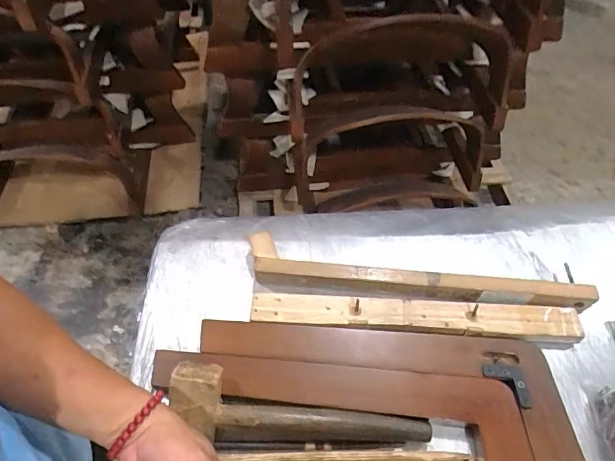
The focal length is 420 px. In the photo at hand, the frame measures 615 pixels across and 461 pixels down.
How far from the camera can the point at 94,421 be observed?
35.9cm

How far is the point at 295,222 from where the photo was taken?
0.76 m

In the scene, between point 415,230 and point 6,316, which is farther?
point 415,230

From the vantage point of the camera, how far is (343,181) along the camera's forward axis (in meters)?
1.44

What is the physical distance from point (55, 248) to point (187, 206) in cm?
47.5

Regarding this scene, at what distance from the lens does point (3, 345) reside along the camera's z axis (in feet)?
1.08

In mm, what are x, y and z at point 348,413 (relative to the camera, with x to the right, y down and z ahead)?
(49, 219, 501)

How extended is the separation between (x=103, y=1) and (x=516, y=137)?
1464 mm

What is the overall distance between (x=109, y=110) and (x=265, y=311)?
1100 mm

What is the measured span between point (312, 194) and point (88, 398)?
1117 millimetres

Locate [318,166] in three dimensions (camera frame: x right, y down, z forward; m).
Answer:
(0.038, -0.214, 1.407)

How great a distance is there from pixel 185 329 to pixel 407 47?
0.76 meters

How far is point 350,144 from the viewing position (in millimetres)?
1319

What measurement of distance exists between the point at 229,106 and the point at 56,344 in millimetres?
959

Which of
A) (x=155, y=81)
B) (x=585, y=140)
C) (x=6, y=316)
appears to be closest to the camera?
(x=6, y=316)

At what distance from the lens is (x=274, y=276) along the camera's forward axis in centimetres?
61.0

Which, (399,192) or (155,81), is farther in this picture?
(155,81)

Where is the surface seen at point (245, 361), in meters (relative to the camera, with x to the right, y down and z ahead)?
(-0.080, 0.168, 0.539)

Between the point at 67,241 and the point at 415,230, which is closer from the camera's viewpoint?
the point at 415,230

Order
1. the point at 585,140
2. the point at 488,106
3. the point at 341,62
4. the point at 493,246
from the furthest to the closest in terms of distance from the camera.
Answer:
the point at 585,140 → the point at 488,106 → the point at 341,62 → the point at 493,246

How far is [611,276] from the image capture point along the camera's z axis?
2.112 ft

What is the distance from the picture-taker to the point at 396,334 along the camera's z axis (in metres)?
0.56

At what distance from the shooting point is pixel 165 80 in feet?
4.57
